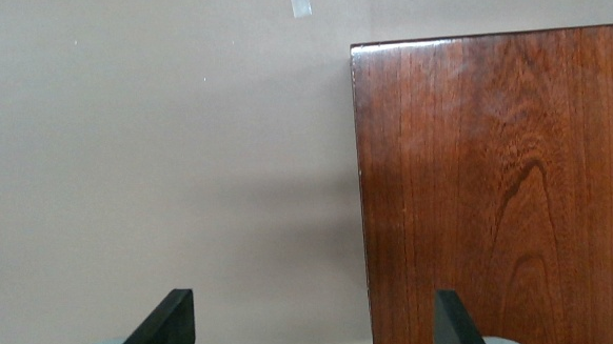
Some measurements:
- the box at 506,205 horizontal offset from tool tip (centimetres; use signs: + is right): 16.0
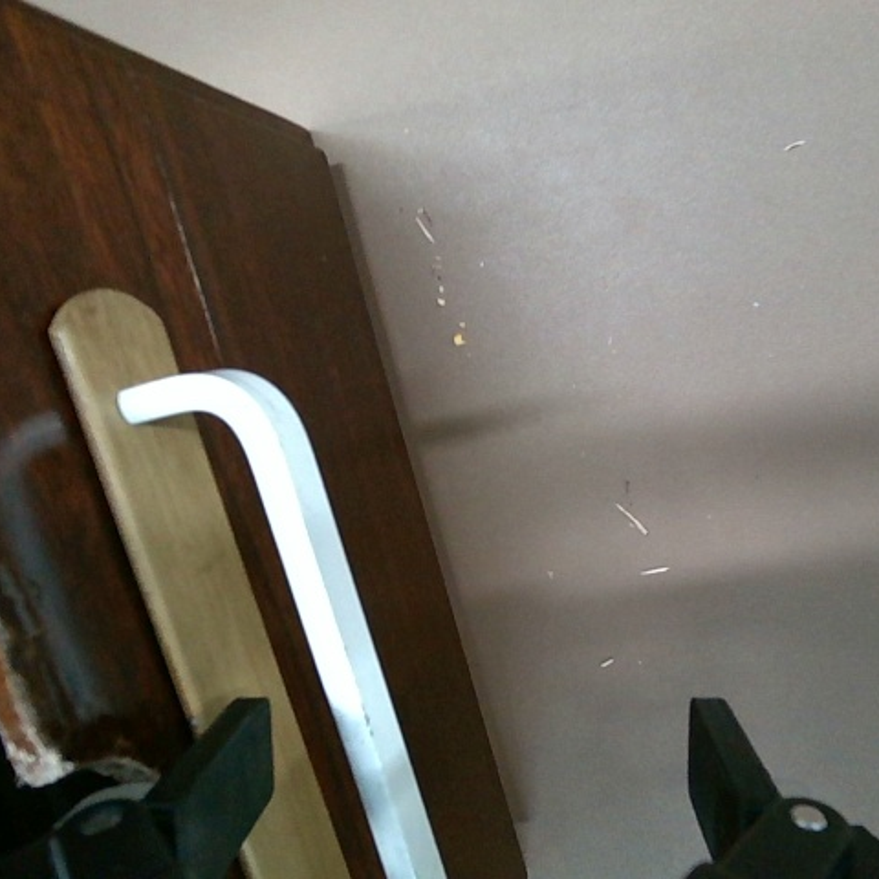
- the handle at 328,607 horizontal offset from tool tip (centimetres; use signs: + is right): -3.0
